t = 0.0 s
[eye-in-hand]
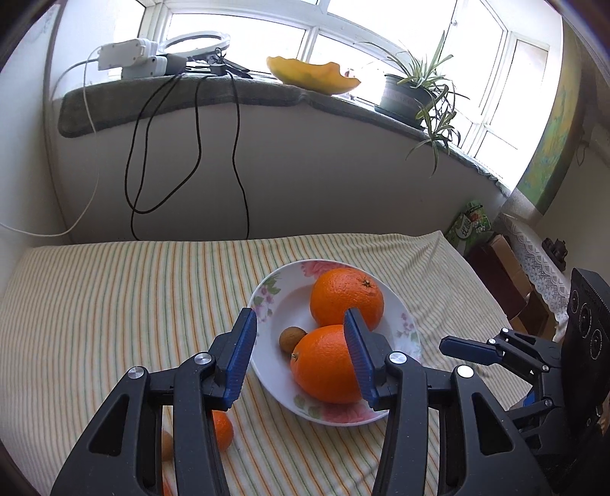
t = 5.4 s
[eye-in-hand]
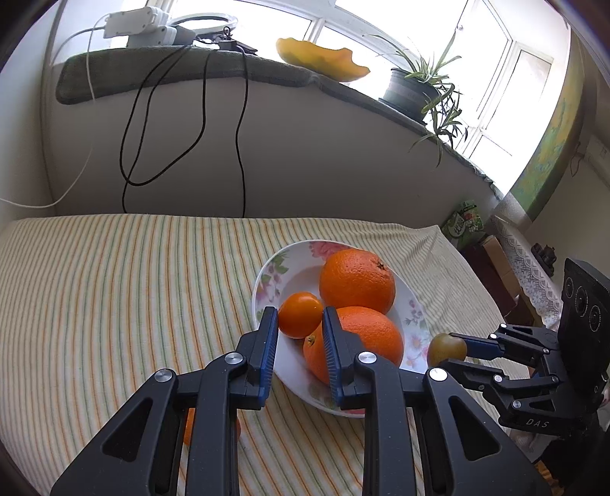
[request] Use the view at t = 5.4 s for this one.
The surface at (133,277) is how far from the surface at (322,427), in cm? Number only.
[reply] 20.1
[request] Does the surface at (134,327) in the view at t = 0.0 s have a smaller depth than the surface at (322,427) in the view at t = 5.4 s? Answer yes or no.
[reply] no
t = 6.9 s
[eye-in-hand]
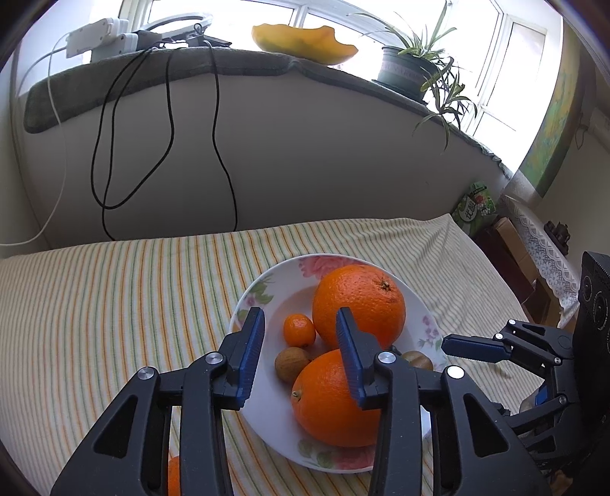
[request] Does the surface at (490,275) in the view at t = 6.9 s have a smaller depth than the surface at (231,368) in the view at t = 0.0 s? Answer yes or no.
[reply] no
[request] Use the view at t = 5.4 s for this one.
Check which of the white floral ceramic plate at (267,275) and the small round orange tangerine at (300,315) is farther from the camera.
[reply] white floral ceramic plate
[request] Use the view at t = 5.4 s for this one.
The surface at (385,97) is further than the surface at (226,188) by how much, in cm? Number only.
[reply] 7.4
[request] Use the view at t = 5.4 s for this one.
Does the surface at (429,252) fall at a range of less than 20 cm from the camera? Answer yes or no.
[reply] no
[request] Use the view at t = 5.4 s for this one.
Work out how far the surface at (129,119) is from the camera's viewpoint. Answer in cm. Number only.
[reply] 22.9
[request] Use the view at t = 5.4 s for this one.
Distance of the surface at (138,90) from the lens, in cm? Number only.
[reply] 21.0
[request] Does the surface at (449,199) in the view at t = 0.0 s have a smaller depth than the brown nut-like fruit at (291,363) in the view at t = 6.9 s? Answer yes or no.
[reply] no
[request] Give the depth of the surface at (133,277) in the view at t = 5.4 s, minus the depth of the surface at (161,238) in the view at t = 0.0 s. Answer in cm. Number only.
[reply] -23.2
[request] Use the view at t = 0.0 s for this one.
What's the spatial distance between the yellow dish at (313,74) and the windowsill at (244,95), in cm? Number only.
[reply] 12.1
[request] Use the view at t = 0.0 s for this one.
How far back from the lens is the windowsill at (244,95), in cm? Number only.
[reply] 29.0
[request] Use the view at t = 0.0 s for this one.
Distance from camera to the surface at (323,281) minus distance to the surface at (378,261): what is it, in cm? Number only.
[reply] -13.0
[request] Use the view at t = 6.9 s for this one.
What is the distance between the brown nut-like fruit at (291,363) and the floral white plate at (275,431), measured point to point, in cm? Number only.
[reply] 4.7
